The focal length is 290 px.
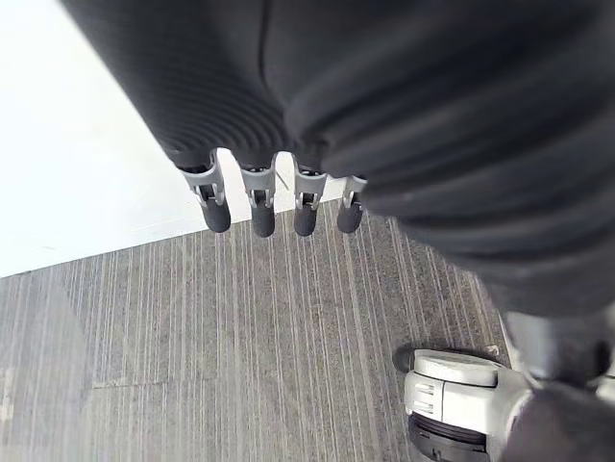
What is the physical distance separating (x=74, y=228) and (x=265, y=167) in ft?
2.33

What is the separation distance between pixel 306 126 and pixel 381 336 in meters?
0.52

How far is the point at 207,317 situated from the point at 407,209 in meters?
0.62

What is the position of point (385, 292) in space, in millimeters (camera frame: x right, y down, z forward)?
(131, 99, 548)

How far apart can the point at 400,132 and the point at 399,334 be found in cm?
51.9

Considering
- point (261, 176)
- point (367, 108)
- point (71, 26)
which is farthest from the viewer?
point (71, 26)

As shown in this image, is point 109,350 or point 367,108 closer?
point 367,108

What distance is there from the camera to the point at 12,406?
63.8 cm

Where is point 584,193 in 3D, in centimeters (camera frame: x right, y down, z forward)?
(5.7, -1.0, 6.2)

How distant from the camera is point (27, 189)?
0.51 m

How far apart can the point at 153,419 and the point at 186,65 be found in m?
0.71

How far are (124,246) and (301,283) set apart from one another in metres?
0.45

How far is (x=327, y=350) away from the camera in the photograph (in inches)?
21.63

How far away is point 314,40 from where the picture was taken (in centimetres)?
5.3

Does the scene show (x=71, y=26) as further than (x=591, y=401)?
Yes

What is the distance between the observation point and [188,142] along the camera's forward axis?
0.293ft

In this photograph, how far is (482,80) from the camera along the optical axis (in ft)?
0.17

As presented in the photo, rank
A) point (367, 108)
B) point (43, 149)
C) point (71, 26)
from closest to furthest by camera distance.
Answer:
point (367, 108) → point (71, 26) → point (43, 149)

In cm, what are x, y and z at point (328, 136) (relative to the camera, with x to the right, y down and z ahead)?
(0.3, -2.5, 7.0)

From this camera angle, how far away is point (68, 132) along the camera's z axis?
41.8cm

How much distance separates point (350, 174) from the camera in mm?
79

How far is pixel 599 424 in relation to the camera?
13.2cm

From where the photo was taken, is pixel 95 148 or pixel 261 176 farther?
pixel 95 148
